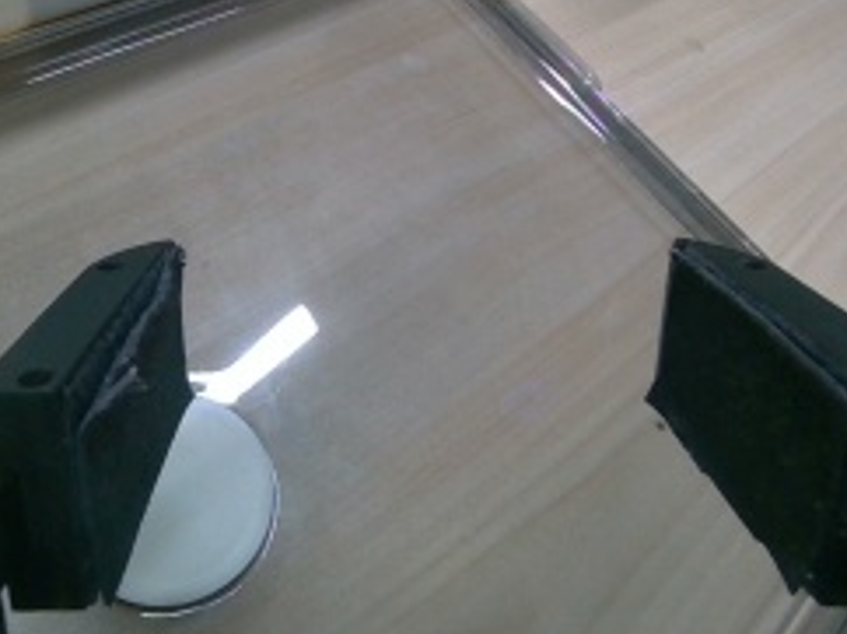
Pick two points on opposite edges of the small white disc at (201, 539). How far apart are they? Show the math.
Real size ≈ 3.3 cm
Opposite edges: (174, 614), (245, 424)
Apparent size = √((245 − 174)² + (614 − 424)²) = 203 px
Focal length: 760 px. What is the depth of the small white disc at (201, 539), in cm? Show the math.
Distance from the camera = focal length × real size ÷ apparent size = 760 × 3.3 ÷ 203 = 12.4 cm
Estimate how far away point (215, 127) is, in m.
0.175
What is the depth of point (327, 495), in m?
0.140
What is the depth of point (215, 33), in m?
0.189
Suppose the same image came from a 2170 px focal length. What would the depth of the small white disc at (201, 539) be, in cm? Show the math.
Distance from the camera = focal length × real size ÷ apparent size = 2170 × 3.3 ÷ 203 = 35.3 cm
